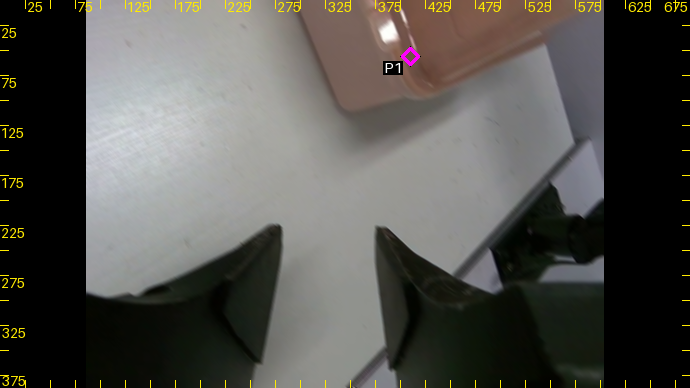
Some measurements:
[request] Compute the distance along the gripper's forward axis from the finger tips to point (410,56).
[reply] Something like 0.129 m.
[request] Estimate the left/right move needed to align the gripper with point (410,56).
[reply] 0.053 m right or so.
